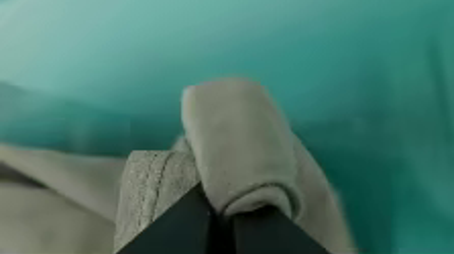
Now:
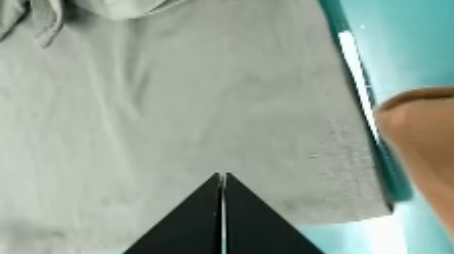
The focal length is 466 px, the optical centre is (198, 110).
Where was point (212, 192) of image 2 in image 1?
on the gripper
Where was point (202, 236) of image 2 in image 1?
on the gripper
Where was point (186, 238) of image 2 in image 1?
on the gripper
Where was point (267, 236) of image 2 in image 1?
on the gripper
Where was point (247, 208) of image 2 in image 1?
on the gripper
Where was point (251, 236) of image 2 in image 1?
on the gripper
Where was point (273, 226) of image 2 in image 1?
on the gripper
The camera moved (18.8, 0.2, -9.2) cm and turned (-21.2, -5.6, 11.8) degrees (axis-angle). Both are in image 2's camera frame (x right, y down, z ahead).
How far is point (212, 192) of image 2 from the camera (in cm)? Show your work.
Match in image 1: it moves with the camera, so can't triangulate
Estimated depth: about 14.8 cm
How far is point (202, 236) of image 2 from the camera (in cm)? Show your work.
Match in image 1: it moves with the camera, so can't triangulate
Estimated depth: about 11.6 cm
